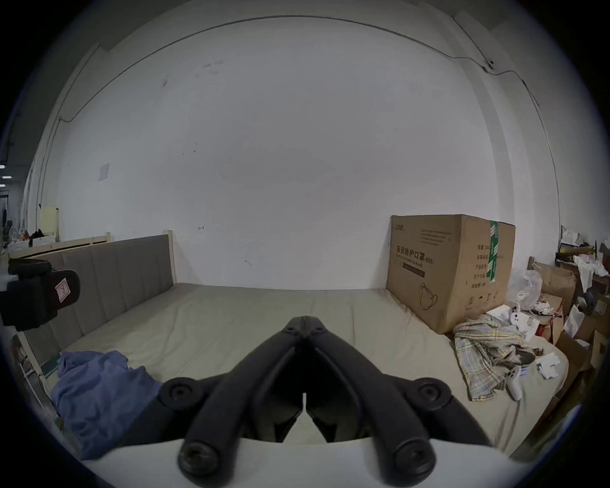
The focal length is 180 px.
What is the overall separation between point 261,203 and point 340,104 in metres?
0.873

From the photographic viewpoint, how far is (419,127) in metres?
0.999

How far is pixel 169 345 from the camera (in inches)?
17.69

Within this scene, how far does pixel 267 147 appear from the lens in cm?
101.1

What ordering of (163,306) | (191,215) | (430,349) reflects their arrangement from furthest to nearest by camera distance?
(191,215) → (163,306) → (430,349)

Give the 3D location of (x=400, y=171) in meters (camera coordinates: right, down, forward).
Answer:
(0.645, -0.495, 1.047)

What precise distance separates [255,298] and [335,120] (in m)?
1.207

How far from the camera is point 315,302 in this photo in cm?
92.5

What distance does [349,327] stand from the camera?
0.679 m

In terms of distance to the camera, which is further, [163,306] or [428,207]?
[428,207]

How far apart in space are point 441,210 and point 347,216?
2.492 feet

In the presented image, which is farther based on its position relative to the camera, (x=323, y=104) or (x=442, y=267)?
(x=323, y=104)

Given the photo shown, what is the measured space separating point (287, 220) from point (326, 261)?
0.349m

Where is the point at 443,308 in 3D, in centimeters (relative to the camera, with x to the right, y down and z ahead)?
(56.5, 25.9, 56.4)

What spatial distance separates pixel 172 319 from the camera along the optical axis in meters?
0.619

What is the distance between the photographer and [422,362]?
422 millimetres

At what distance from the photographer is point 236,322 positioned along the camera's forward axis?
26.72 inches

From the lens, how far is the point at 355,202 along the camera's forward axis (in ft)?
3.514

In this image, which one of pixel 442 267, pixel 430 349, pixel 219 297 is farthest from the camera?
pixel 219 297

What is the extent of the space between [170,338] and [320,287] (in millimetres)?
882

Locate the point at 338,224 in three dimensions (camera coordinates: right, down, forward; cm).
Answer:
(20.3, -12.2, 108.6)

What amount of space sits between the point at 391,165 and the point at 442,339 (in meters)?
1.048
